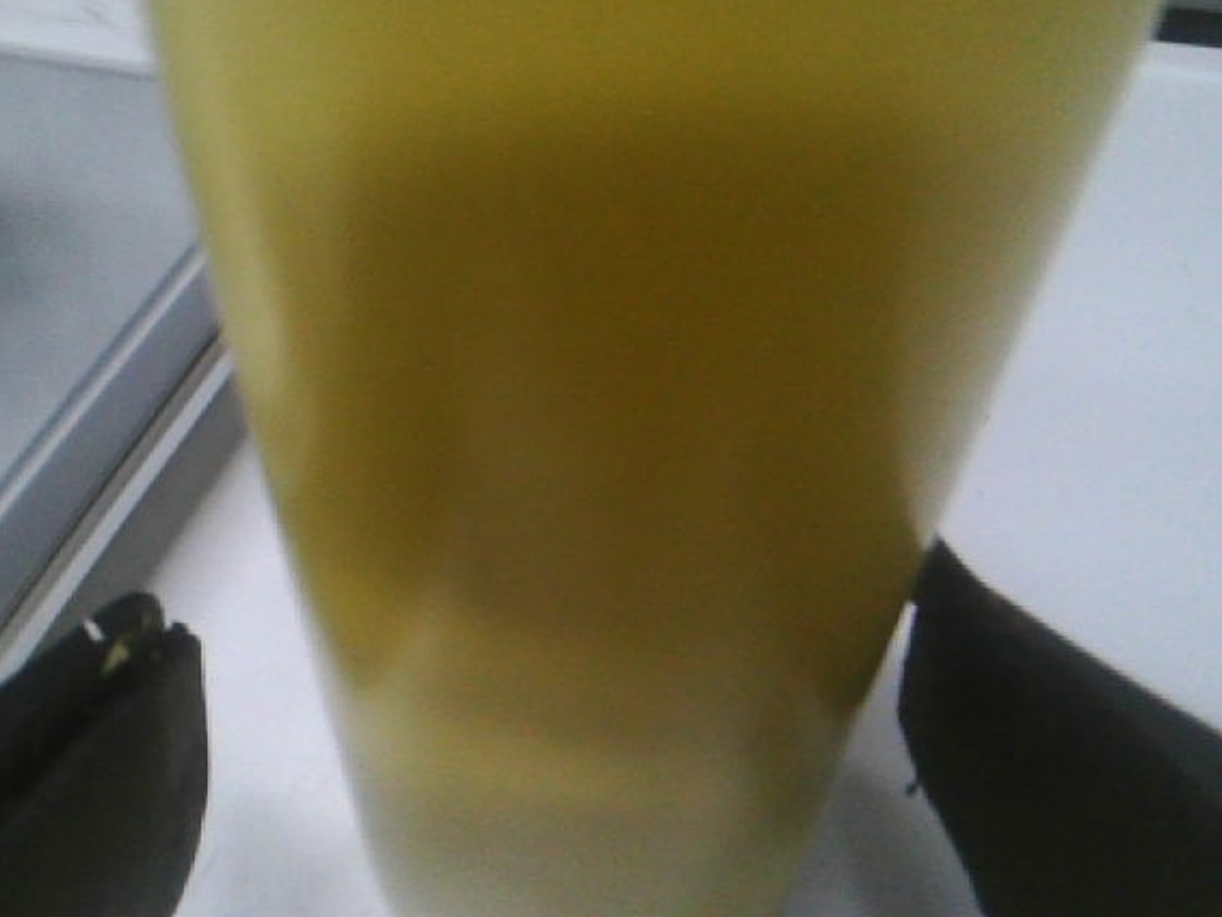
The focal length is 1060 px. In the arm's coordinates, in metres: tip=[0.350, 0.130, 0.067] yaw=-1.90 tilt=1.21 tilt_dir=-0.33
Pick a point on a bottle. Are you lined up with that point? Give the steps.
Bottle: pixel (598, 312)
Spot straight below the gripper: (555, 886)
Offset right in the image ≈ 0.003 m
Offset up in the image ≈ -0.016 m, ignoring height (the point only appears above the landing spot because of the viewpoint)
Image right, in the arm's axes = (cos(yaw), sin(yaw)) = (cos(-1.90), sin(-1.90)) = (-0.323, -0.946)
Image up, in the arm's axes = (-sin(yaw), cos(yaw)) = (0.946, -0.323)
Move = offset right · image right + offset up · image up = 0.003 · (-0.323, -0.946) + (-0.016) · (0.946, -0.323) = (-0.016, 0.002) m
Goal = tip + move = (0.350, 0.130) + (-0.016, 0.002) = (0.334, 0.132) m
Length of the move = √((-0.016)² + 0.002²) = 0.016 m
Lined up (within 0.02 m)? 0.016 < 0.02, so yes
